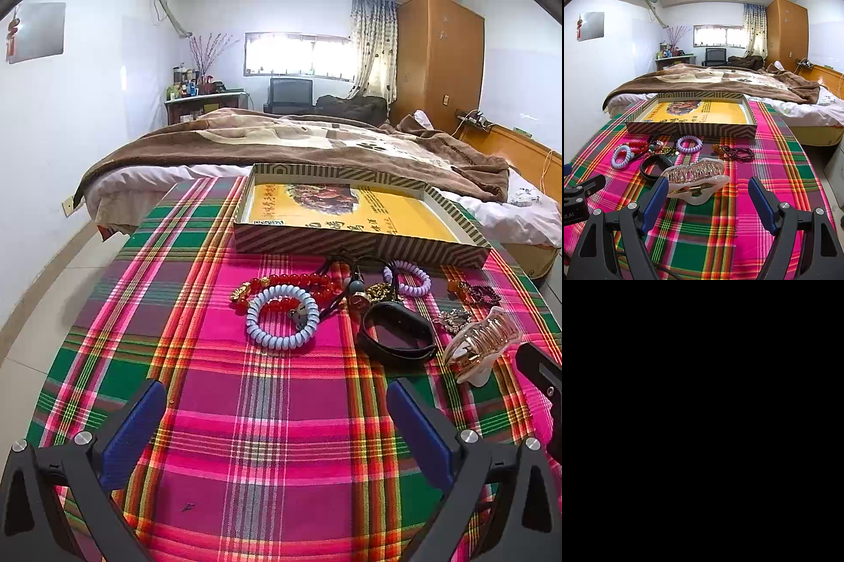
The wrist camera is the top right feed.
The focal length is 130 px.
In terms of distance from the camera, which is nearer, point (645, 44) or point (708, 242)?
point (708, 242)

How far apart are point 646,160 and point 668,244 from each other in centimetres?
14.9

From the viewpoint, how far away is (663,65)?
239.1 cm

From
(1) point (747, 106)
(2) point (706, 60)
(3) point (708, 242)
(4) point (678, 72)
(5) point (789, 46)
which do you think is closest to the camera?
(3) point (708, 242)

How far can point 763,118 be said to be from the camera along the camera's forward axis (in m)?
0.37

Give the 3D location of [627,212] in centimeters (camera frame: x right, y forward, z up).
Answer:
(-4.8, 6.3, -4.4)

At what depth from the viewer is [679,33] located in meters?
2.16

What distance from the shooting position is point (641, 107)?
0.37 meters

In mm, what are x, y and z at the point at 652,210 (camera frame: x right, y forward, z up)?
(-35, 74, -46)

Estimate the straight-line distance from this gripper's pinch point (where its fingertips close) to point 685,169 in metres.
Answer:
0.04

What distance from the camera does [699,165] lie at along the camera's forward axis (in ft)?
0.54

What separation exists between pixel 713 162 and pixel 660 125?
0.578 ft

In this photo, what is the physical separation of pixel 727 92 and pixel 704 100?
311 mm

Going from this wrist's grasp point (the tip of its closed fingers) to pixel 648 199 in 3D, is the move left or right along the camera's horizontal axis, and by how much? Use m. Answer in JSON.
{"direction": "left", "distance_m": 0.042}

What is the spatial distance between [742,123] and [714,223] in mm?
262

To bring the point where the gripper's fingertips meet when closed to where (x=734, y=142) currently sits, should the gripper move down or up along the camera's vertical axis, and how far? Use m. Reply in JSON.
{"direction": "up", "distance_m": 0.035}

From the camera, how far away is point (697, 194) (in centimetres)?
17.1

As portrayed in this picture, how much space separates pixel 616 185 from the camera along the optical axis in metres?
0.19

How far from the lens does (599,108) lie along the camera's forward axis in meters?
1.16

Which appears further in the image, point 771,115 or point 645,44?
point 645,44

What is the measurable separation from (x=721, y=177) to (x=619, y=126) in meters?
0.36

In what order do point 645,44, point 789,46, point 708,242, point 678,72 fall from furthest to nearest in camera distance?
1. point 645,44
2. point 789,46
3. point 678,72
4. point 708,242

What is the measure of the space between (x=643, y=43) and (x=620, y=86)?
1641 millimetres

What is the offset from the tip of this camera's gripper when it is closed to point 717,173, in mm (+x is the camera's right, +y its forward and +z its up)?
(11, 30, 0)

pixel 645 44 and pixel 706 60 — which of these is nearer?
pixel 645 44

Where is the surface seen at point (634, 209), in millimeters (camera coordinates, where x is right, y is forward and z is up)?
(-44, 66, -43)

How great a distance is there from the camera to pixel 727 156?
0.24 m
